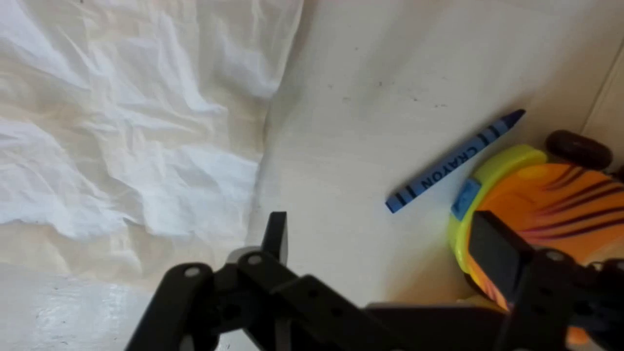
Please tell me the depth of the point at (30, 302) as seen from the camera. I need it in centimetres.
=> 19.2 centimetres
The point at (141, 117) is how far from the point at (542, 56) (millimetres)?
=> 195 millimetres
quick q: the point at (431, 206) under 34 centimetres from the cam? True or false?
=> true
